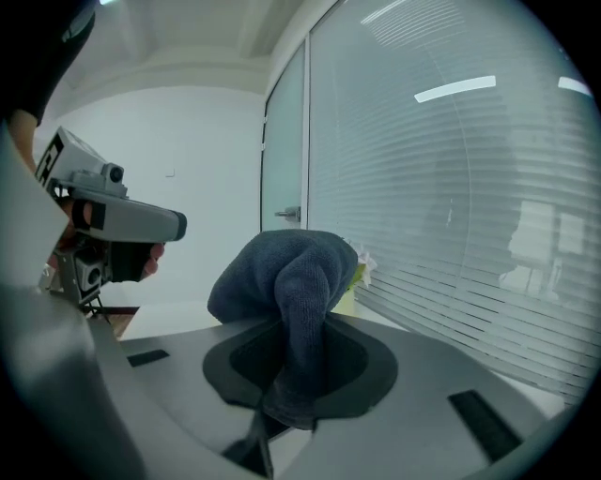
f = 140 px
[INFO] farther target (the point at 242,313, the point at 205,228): the point at 205,228
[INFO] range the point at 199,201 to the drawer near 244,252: drawer not found
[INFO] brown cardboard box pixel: no brown cardboard box in view
